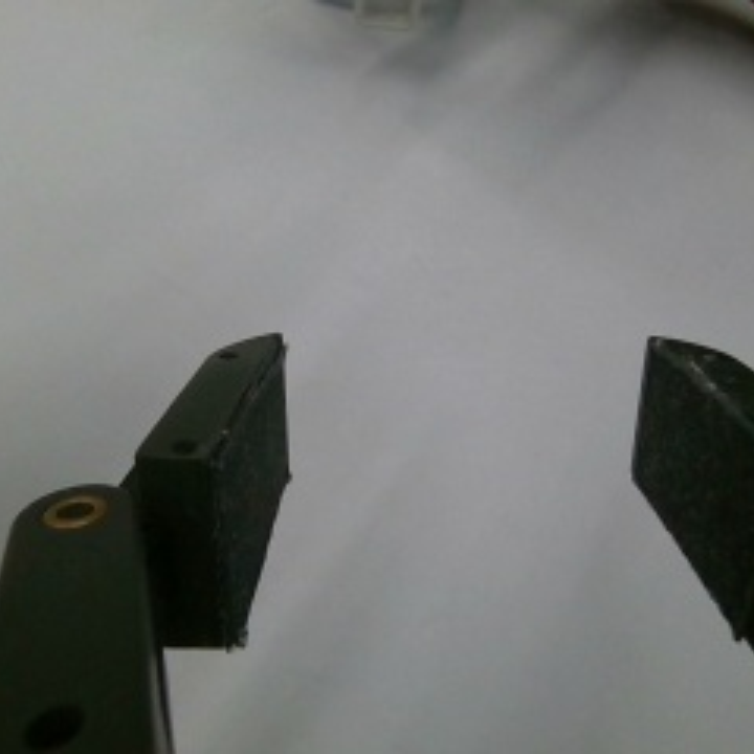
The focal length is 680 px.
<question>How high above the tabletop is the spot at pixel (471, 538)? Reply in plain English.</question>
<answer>It's 0.0 cm up.</answer>
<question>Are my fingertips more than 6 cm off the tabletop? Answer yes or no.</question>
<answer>yes</answer>
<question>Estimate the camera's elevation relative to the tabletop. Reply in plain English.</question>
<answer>It's 17.5 cm up.</answer>
